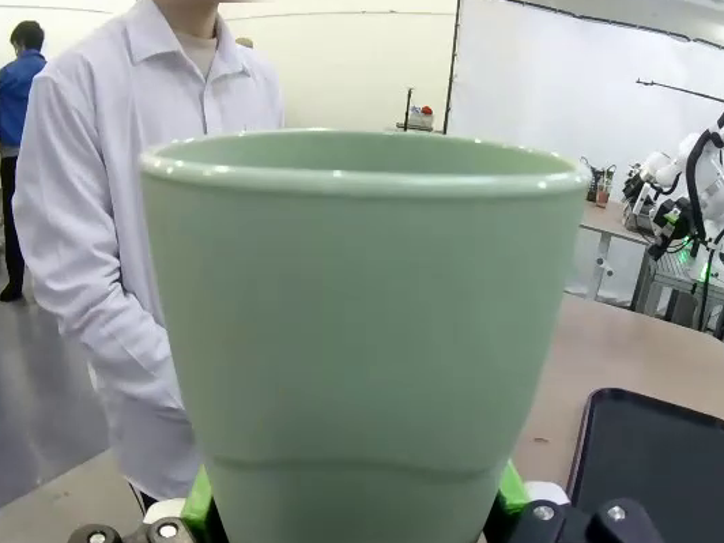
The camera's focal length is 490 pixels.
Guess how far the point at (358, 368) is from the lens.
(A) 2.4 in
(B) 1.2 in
(A)
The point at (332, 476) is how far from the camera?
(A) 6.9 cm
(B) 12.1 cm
(A)
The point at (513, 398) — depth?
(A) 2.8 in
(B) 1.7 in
(A)
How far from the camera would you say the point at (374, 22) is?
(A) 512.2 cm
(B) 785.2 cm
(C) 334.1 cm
(A)
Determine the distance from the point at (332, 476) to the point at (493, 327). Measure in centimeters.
3.2 cm.
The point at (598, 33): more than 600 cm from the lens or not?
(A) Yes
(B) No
(B)
